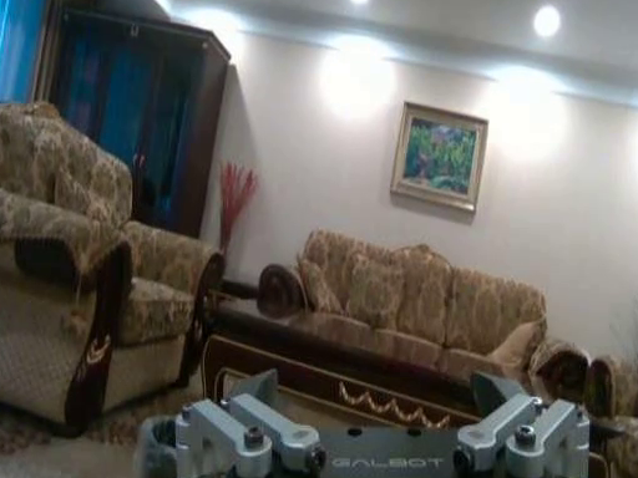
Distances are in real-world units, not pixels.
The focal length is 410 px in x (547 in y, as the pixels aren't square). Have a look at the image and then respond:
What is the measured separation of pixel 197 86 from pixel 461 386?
10.229 feet

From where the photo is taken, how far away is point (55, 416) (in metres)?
1.68

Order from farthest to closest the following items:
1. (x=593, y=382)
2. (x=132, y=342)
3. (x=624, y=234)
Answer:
(x=624, y=234), (x=593, y=382), (x=132, y=342)

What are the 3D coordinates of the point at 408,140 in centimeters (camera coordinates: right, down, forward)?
(83.4, -69.1, 370.0)

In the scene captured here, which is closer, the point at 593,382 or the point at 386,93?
the point at 593,382

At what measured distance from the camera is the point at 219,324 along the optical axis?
70.12 inches

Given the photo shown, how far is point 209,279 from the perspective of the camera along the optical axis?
102.17 inches

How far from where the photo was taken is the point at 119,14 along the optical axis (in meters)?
3.95

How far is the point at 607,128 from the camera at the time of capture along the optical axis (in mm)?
3308

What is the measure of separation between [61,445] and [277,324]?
0.90m

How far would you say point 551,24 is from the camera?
3.06 metres

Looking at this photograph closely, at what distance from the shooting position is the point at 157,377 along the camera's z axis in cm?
222.1

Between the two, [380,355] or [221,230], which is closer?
[380,355]

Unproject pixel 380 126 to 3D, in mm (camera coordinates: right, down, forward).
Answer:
(588, -796, 3773)

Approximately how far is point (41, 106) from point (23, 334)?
103.8 cm

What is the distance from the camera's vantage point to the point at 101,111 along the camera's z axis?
3.96 m

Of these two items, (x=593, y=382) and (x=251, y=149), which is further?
(x=251, y=149)

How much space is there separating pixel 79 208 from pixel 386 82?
2.67 m

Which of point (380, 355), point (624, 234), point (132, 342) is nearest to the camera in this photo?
point (380, 355)

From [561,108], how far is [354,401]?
3.01 metres

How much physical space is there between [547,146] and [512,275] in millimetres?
921

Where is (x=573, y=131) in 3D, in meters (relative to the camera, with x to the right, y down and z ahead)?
(2.252, -0.716, 3.374)

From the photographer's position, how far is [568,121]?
339.0 cm
